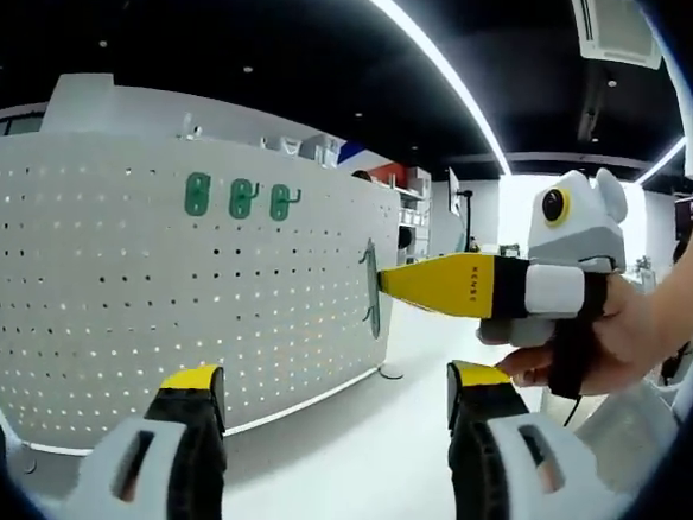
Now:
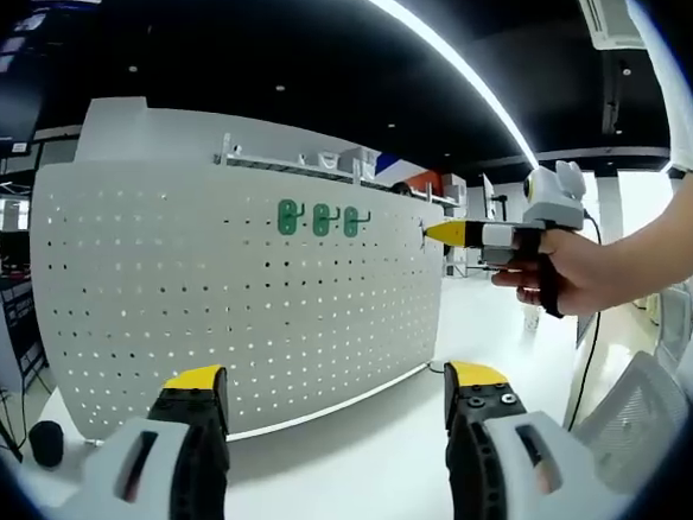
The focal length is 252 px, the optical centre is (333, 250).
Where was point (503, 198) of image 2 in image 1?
[469, 193]
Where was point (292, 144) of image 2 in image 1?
[255, 128]
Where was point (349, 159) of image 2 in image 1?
[312, 146]
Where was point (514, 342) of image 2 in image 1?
[477, 344]
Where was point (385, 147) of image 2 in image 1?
[349, 136]
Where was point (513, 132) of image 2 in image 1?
[484, 131]
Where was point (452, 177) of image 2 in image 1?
[417, 170]
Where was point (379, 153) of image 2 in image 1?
[343, 142]
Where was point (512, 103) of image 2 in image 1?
[486, 102]
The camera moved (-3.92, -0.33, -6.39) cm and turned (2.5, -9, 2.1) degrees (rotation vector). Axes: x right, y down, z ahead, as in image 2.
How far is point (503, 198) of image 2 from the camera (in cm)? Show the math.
Match in image 1: (469, 193)
Lens distortion: too large to triangulate
Depth: about 182.5 cm
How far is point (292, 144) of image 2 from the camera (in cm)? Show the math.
Match in image 1: (255, 128)
Lens distortion: too large to triangulate
Depth: about 295.6 cm
